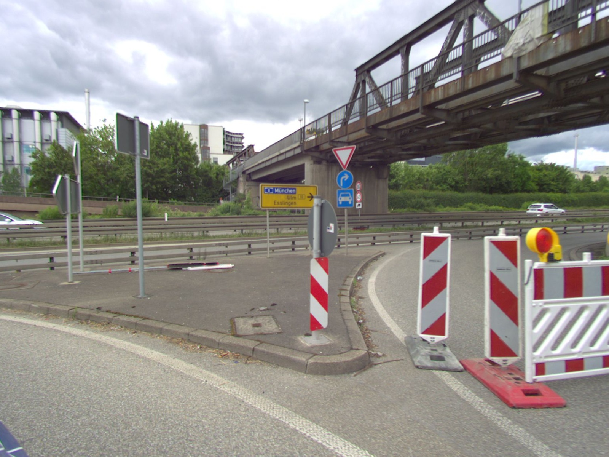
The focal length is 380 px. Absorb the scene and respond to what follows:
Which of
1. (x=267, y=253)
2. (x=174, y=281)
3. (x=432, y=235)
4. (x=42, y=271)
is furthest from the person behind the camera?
(x=267, y=253)

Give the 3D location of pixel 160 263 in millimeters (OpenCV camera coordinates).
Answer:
(-4571, 1088, 11809)

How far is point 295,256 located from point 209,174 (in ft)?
154

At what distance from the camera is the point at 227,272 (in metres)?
9.09

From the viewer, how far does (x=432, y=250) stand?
3965mm

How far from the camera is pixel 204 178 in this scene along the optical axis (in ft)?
185

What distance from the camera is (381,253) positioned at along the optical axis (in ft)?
44.7

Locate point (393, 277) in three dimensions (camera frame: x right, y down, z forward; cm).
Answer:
(211, 112, 915)

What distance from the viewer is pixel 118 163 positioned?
5657 centimetres

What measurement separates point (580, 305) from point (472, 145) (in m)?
21.4

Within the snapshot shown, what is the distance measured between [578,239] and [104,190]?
50488mm

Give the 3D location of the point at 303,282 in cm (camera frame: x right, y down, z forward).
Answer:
(-2, 104, 751)

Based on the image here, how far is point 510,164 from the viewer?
7831 centimetres

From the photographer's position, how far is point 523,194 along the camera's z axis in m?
81.9

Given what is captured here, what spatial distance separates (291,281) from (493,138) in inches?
855

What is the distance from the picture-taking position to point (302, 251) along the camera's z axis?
1475cm

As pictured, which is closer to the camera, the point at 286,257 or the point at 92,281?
the point at 92,281

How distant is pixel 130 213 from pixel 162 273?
63.1 ft

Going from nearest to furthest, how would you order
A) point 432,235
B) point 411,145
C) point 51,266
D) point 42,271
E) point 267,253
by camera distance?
point 432,235
point 42,271
point 51,266
point 267,253
point 411,145

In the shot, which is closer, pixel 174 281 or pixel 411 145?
pixel 174 281

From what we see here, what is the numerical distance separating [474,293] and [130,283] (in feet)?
22.0

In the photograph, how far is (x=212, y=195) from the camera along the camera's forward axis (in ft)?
187

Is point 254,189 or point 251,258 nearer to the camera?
point 251,258
